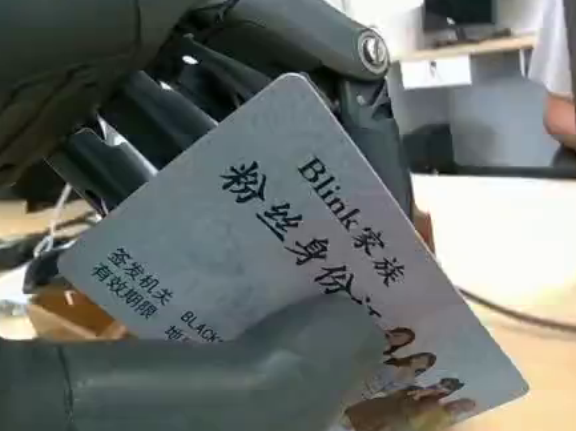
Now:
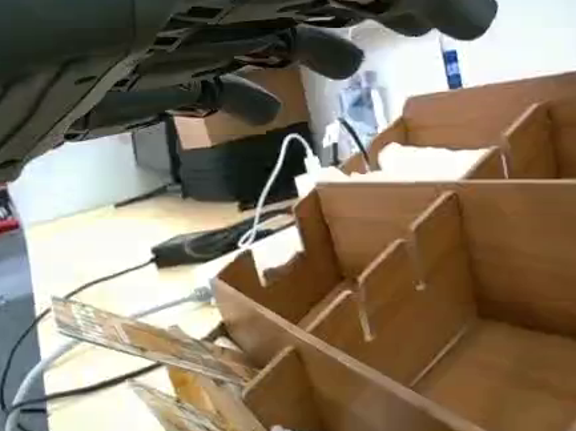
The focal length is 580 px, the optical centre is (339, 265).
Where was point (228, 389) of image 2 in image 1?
hidden
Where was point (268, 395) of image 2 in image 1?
hidden
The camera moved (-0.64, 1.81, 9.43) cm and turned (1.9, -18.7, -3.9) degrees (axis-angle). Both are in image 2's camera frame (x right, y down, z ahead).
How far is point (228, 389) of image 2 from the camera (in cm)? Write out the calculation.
In image 1: hidden, so can't triangulate
Depth ≈ 18.8 cm
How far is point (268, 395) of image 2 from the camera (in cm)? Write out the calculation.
In image 1: hidden, so can't triangulate
Depth ≈ 18.0 cm
